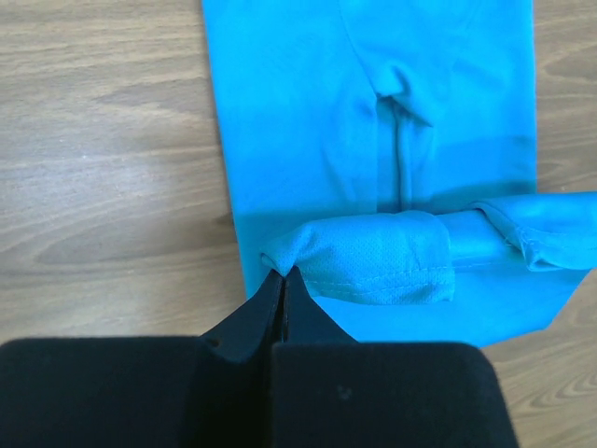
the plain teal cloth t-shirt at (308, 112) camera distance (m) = 0.206
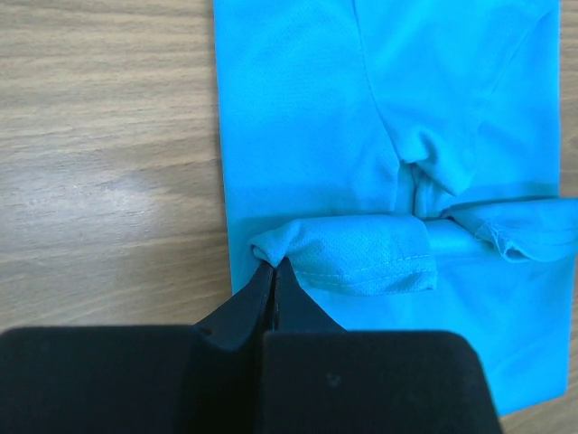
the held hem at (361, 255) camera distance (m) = 0.156
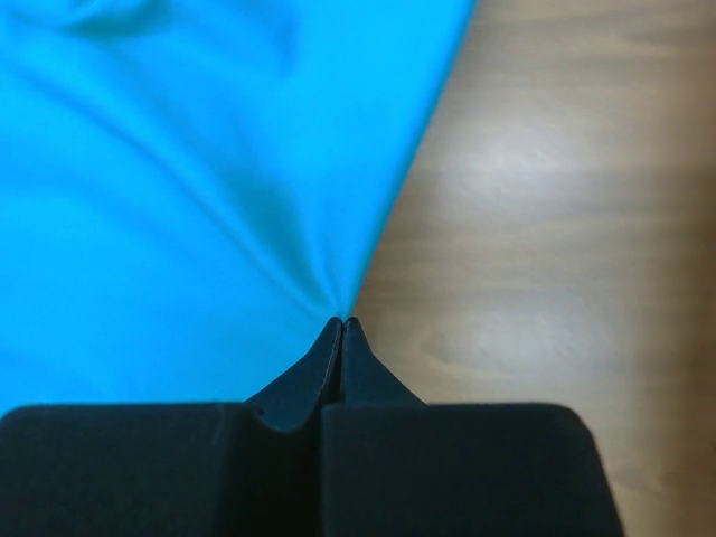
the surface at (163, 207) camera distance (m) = 0.203
